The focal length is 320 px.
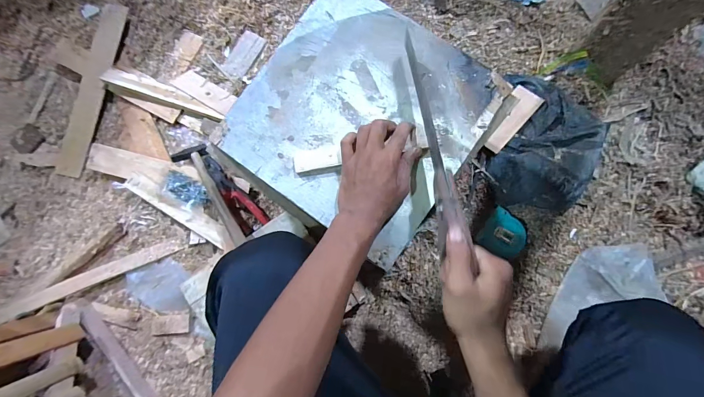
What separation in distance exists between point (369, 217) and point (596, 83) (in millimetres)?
538

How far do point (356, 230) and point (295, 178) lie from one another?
131 millimetres

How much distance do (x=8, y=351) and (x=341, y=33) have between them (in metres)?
0.628

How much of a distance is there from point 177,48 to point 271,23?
21.4cm

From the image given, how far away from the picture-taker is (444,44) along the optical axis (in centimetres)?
44.8

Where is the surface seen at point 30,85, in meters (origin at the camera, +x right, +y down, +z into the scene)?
(-0.712, -0.250, 0.702)

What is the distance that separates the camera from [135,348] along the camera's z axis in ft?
1.956

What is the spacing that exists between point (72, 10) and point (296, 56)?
65.4 cm

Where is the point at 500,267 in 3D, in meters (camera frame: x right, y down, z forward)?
(0.148, 0.069, 0.317)

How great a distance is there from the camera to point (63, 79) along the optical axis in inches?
27.90

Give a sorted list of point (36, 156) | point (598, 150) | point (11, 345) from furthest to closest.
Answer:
point (36, 156)
point (598, 150)
point (11, 345)

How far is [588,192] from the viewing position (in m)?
0.592

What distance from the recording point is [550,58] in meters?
0.597

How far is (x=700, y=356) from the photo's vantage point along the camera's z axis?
345 millimetres

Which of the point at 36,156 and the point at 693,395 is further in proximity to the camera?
the point at 36,156

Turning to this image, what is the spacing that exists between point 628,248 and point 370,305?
469mm

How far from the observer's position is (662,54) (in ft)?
2.021

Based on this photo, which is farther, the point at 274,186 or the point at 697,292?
the point at 697,292

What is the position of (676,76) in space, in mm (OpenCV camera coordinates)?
(616, -232, 604)

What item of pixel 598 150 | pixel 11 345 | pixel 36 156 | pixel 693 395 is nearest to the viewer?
pixel 693 395

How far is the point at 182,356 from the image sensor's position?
1.949 ft

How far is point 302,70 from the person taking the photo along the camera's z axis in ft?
1.490

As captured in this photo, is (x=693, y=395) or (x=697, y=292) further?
(x=697, y=292)
